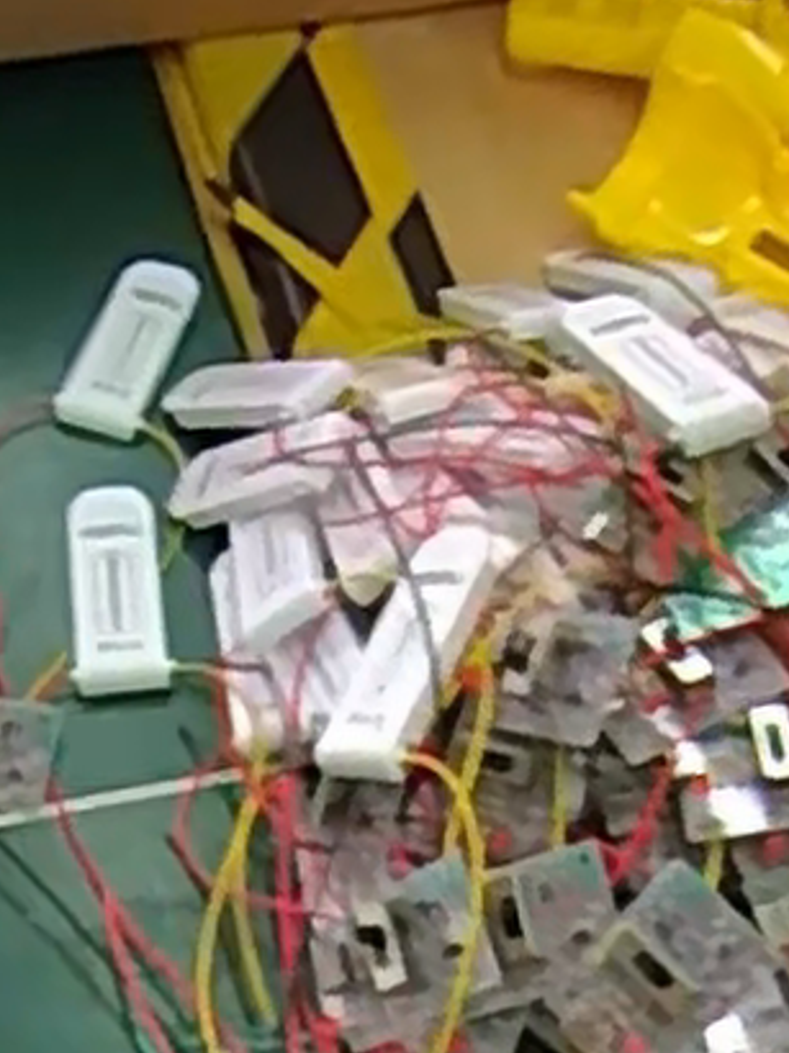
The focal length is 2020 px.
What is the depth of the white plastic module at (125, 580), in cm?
46.8
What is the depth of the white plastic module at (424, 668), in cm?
40.1
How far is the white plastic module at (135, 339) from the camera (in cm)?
52.5
